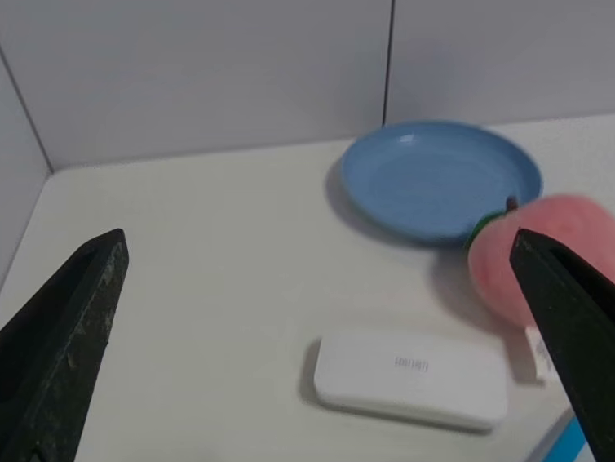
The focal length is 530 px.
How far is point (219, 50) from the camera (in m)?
0.546
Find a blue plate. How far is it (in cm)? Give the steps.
Location: (434, 173)
Opposite edges: (342, 182), (541, 182)
Span in the image = 541 − 342 = 199 px
Actual span ≈ 19.4 cm
Depth = focal length × actual span ÷ span in the image = 530 × 19.4 ÷ 199 = 51.7 cm
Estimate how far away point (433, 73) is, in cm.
59.1
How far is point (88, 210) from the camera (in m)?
0.559
